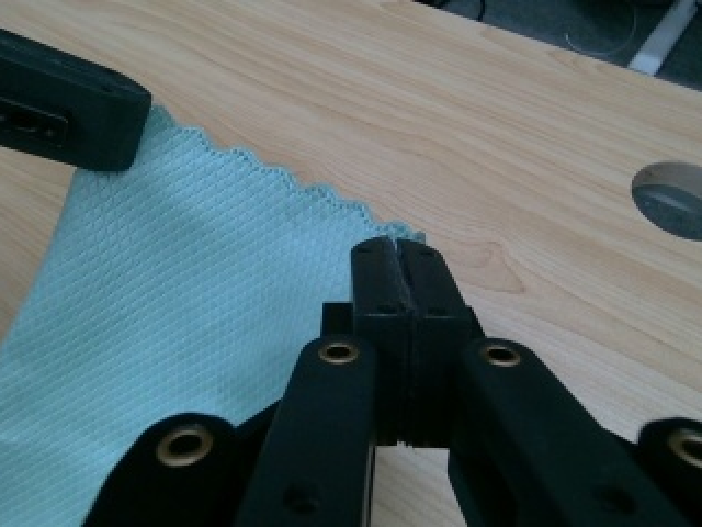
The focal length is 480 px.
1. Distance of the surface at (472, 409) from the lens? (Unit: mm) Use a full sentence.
Seen from the camera, the surface at (472, 409) lies at a depth of 68 millimetres.
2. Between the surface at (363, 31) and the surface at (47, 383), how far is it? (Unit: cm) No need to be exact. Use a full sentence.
The real-world distance between the surface at (47, 383) and the surface at (363, 31) is approximately 28 centimetres.
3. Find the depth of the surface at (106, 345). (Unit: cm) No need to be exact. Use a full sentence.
The depth of the surface at (106, 345) is 14 centimetres.
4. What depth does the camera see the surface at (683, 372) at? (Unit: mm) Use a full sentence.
The surface at (683, 372) has a depth from the camera of 183 millimetres.
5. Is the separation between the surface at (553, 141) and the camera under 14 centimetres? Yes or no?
no
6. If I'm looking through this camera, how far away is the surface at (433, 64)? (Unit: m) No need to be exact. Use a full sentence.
Seen from the camera, the surface at (433, 64) lies at a depth of 0.30 metres.
